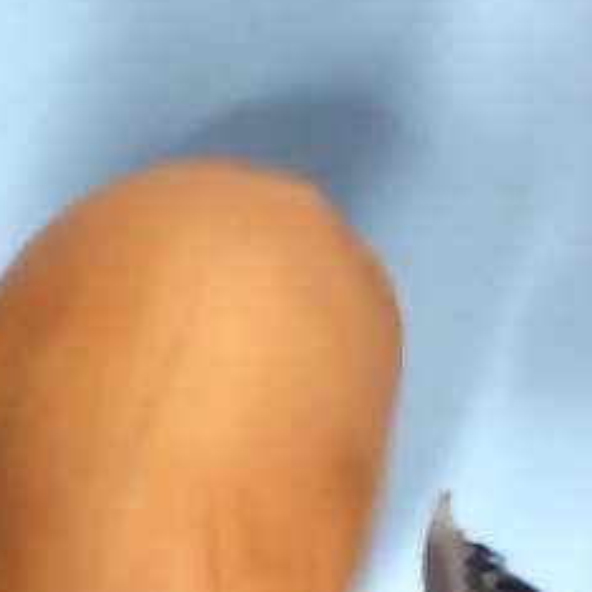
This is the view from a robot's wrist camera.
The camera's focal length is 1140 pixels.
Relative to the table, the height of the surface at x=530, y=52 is 0.0 cm.
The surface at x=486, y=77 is 0.0 cm above the table.
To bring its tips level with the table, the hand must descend 3.5 cm.
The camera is 16.1 cm above the table.
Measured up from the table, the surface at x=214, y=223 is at 4.7 cm.
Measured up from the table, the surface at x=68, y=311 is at 4.9 cm.
